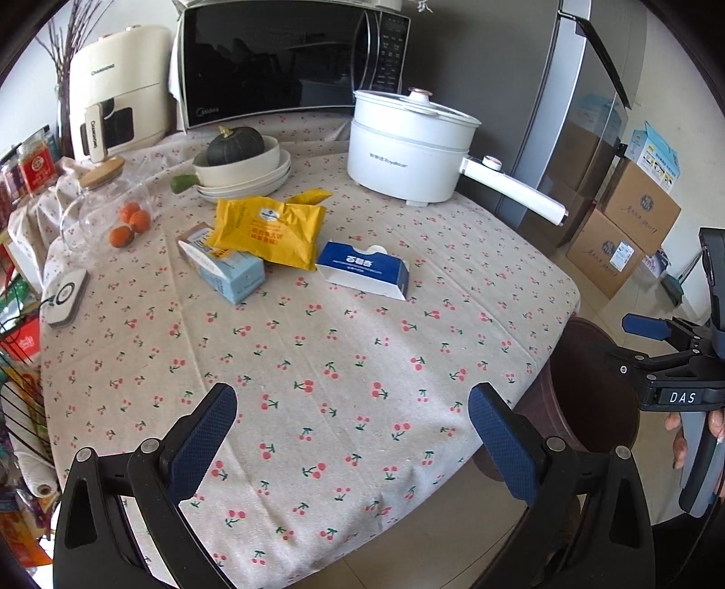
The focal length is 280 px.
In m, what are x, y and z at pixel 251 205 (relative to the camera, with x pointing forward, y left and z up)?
(0.274, 0.112, 0.109)

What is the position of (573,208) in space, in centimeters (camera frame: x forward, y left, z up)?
(80.3, -87.3, 38.8)

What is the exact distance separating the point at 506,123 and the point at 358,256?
52.2cm

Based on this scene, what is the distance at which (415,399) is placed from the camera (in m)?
0.233

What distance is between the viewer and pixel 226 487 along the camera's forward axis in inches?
6.54

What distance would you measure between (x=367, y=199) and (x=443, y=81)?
1.556 feet

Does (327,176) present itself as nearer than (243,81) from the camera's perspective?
No

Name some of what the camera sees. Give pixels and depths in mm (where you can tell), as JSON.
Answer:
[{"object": "torn blue box", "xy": [363, 270], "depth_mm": 297}, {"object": "grey fridge", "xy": [580, 136]}, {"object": "microwave", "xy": [272, 64]}, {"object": "white electric pot", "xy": [408, 145], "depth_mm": 376}, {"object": "cherry-print tablecloth", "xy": [340, 363], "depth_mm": 256}, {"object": "crumpled yellow wrapper", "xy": [272, 227], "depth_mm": 293}]

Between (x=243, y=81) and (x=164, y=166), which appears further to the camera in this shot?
(x=164, y=166)

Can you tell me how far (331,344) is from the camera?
0.880 ft

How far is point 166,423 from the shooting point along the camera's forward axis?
189 millimetres

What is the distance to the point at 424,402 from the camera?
23.0 centimetres

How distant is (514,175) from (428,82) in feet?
1.209

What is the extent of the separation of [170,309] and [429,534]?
1.853 ft

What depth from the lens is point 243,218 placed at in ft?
0.900

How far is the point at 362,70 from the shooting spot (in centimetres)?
42.5

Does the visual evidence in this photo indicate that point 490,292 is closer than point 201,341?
No

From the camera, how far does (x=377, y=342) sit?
0.888ft
